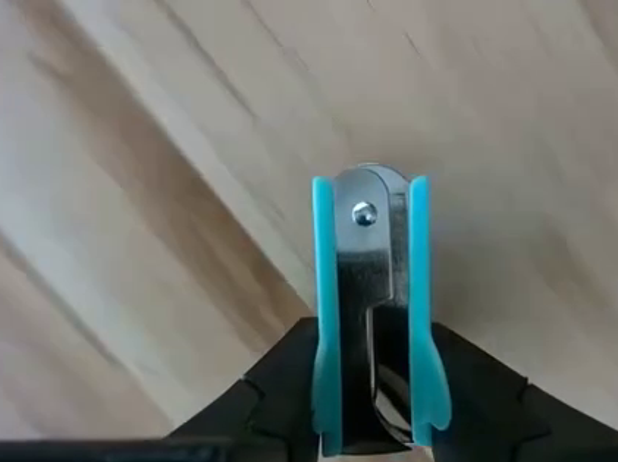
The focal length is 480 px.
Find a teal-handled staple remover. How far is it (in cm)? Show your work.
Pixel: (382, 404)
Endpoints: (356, 168), (386, 451)
Apparent span = √((386 - 356)² + (451 - 168)²) = 285 px
True span ≈ 5.6 cm
Distance = focal length · true span / apparent span = 480 · 5.6 / 285 = 9.4 cm
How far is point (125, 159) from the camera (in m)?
0.109
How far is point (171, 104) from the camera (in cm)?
10.7
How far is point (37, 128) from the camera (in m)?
0.107
